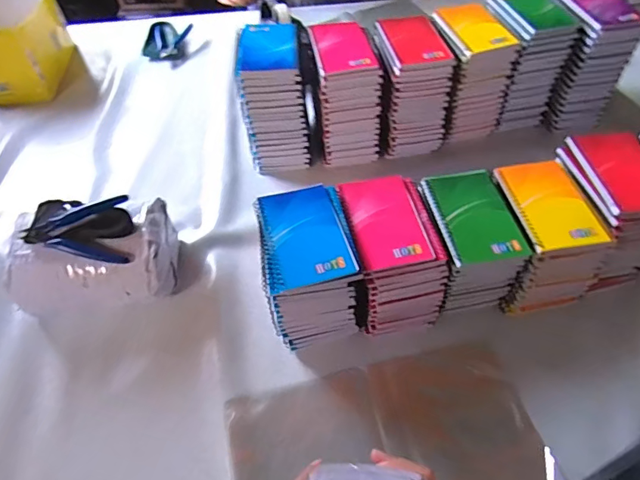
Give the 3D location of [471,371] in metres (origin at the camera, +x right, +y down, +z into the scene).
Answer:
(0.180, 0.156, 0.516)

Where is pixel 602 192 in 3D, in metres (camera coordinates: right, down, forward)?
(0.327, -0.055, 0.505)

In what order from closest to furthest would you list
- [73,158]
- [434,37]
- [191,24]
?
[434,37], [73,158], [191,24]

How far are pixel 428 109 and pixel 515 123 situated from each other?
198mm

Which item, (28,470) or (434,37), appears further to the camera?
(434,37)

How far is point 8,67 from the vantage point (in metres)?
0.77

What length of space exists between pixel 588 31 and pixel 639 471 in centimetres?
59.6

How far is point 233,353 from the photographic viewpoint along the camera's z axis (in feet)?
1.77

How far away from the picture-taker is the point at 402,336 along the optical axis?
0.55 meters

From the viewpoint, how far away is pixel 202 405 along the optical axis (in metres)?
0.50

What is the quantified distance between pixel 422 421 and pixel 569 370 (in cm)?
19.0

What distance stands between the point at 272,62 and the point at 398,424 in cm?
50.7

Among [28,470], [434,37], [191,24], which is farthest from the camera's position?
[191,24]

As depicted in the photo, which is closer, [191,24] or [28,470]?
[28,470]

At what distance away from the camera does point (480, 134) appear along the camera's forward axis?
0.77 metres

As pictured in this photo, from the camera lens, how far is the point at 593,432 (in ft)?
1.58

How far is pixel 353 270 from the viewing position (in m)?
0.44

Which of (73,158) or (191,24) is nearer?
(73,158)

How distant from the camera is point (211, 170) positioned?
734 millimetres

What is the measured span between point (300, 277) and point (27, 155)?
59.8cm

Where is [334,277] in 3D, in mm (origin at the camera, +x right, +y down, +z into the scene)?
(14, 38, 443)

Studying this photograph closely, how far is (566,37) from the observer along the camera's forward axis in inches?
26.27

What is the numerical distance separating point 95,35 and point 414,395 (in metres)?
1.06
